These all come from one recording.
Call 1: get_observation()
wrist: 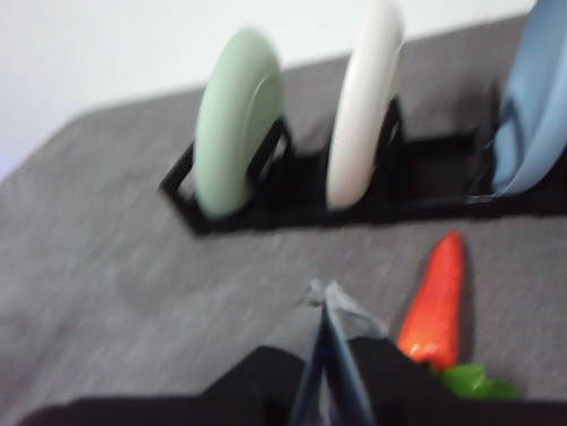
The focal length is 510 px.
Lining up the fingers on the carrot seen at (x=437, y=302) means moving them 79 mm right and 126 mm down.
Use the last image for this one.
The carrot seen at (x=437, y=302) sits 361 mm from the camera.
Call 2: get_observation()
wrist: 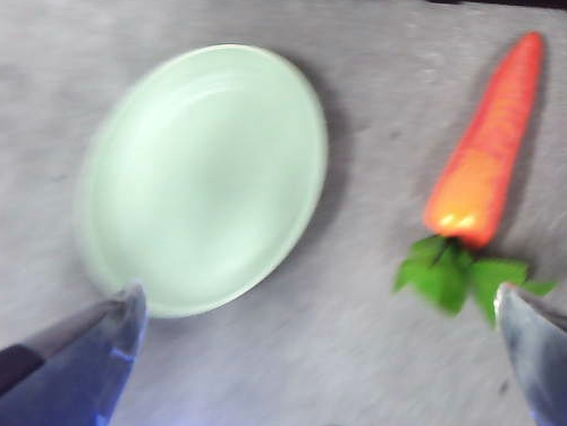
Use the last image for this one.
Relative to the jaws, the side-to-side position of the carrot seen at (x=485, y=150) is 90 mm right.
